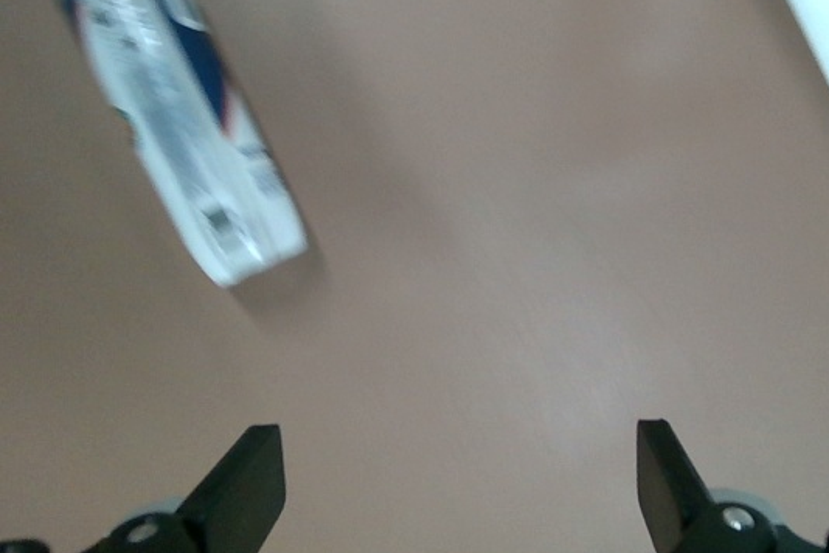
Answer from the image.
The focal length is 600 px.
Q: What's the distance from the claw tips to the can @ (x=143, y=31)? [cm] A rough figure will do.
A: Approx. 33 centimeters.
